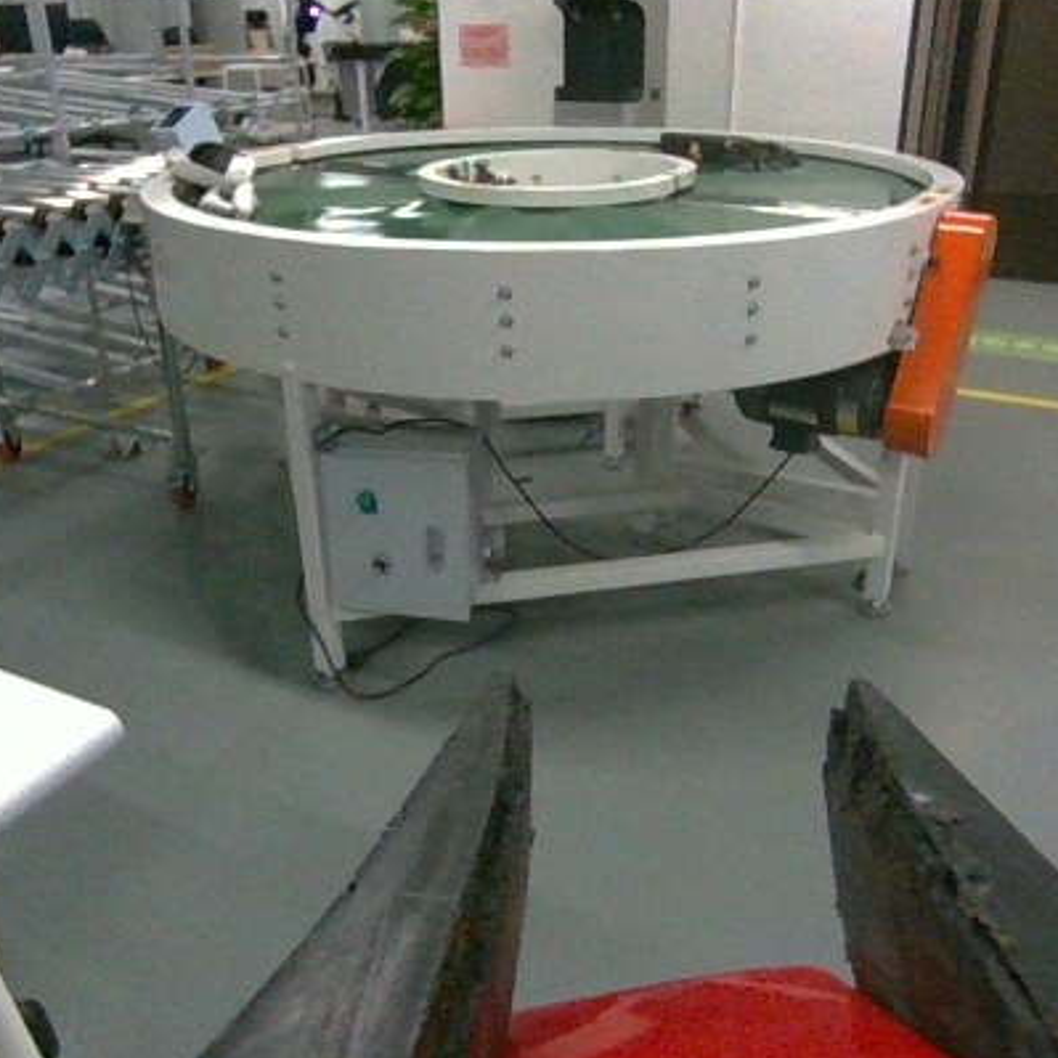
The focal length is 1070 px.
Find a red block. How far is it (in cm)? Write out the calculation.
Pixel: (772, 1035)
Endpoints: (510, 1036), (918, 1036)
Size in pixels = 918 - 510 = 408 px
Real size ≈ 2.9 cm
Distance from the camera = focal length · real size / size in pixels = 1070 · 2.9 / 408 = 7.6 cm
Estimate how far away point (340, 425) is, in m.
1.836
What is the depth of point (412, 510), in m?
1.784
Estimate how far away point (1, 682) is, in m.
0.679
